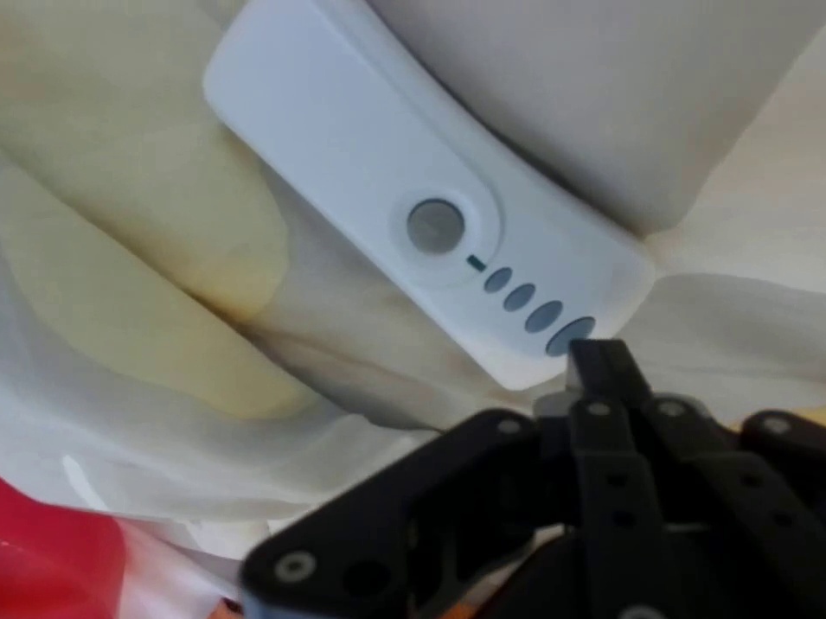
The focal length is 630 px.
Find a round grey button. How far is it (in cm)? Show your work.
Location: (437, 226)
Opposite edges: (408, 230), (463, 222)
Apparent span = √((463 − 408)² + (230 − 222)²) = 56 px
Actual span ≈ 1.5 cm
Depth = focal length × actual span ÷ apparent span = 630 × 1.5 ÷ 56 = 16.9 cm
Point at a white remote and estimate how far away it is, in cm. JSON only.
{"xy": [362, 147], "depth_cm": 15.8}
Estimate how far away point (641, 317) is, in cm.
19.5
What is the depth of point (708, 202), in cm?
17.1
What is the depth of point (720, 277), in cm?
18.4
